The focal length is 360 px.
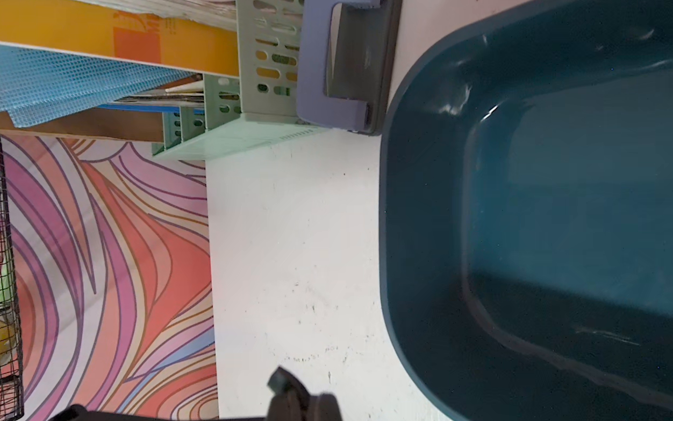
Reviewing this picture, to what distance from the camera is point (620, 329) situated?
17.9 centimetres

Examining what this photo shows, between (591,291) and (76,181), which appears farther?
(76,181)

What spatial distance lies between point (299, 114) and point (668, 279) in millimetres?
233

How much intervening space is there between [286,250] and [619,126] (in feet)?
1.039

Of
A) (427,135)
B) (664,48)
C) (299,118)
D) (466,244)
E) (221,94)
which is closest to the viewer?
(664,48)

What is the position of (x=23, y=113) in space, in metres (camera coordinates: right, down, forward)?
(-0.269, -0.078, 0.290)

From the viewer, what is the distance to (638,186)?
0.171m

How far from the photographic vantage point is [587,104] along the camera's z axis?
183mm

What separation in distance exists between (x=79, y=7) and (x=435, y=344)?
0.997ft

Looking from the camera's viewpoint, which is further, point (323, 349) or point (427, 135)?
point (323, 349)

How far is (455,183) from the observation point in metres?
0.236

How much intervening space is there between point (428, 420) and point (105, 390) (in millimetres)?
554

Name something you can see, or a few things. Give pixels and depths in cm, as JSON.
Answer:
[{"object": "hole punch", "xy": [348, 56], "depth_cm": 29.2}]

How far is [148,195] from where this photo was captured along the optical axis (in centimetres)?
59.7

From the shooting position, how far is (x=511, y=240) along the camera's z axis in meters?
0.216

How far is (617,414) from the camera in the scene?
171 millimetres

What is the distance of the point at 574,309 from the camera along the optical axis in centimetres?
19.3

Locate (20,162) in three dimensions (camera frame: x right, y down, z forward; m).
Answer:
(-0.461, -0.065, 0.491)
